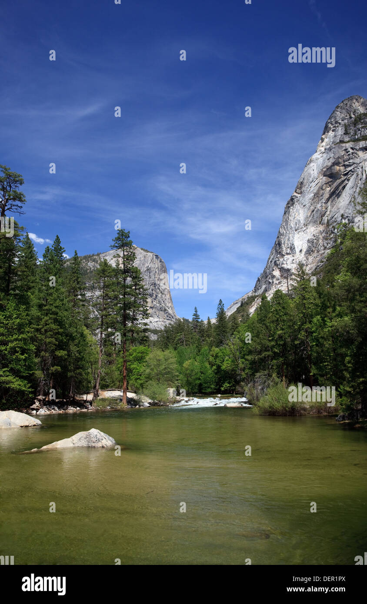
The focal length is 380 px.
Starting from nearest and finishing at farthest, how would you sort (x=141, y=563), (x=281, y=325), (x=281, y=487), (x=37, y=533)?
1. (x=141, y=563)
2. (x=37, y=533)
3. (x=281, y=487)
4. (x=281, y=325)

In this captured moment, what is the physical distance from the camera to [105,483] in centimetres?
1057

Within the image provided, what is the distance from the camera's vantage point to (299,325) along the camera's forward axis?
42844 mm

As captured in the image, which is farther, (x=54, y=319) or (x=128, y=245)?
(x=128, y=245)

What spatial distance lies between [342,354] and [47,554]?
929 inches

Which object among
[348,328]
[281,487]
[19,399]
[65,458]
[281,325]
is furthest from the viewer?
[281,325]

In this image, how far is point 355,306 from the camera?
66.5ft

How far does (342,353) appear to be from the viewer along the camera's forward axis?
25094mm

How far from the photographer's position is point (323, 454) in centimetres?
1482

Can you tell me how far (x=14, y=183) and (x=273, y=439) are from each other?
2683 centimetres

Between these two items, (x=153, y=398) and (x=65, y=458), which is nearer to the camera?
(x=65, y=458)

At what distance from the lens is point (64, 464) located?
42.6 ft

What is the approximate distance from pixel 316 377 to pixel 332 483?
33.7m

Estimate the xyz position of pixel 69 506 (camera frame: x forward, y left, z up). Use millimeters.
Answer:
(8555, 2598, -4657)

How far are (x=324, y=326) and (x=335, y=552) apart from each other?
3328 cm

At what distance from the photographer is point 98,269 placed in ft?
188

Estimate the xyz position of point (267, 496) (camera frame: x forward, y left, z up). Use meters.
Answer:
(9.38, -2.10, -4.86)

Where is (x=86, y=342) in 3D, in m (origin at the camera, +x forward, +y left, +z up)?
(52.12, 13.42, -5.58)

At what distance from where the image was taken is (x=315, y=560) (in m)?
5.98

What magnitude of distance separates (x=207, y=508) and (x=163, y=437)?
12163 millimetres

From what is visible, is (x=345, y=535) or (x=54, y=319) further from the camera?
(x=54, y=319)

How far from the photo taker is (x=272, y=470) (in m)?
12.2

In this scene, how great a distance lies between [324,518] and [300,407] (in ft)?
83.4
